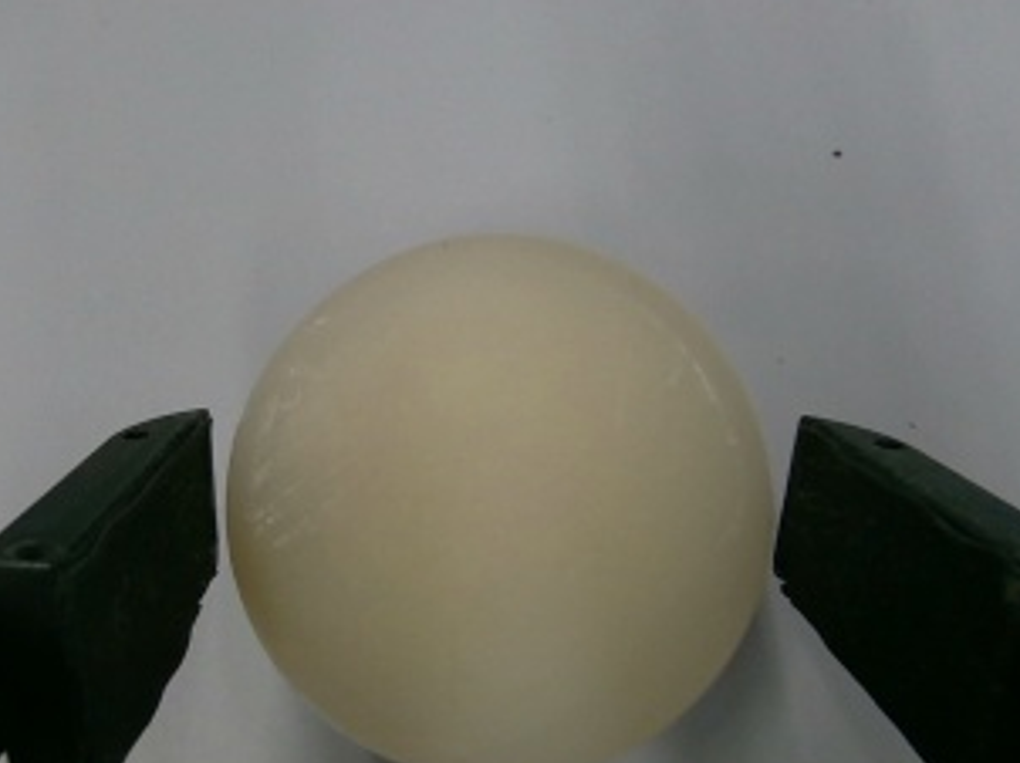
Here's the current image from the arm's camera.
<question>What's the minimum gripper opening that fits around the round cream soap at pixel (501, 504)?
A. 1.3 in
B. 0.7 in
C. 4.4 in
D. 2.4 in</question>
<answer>D. 2.4 in</answer>
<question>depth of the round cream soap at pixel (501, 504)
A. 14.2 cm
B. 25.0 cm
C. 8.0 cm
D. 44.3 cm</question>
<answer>C. 8.0 cm</answer>
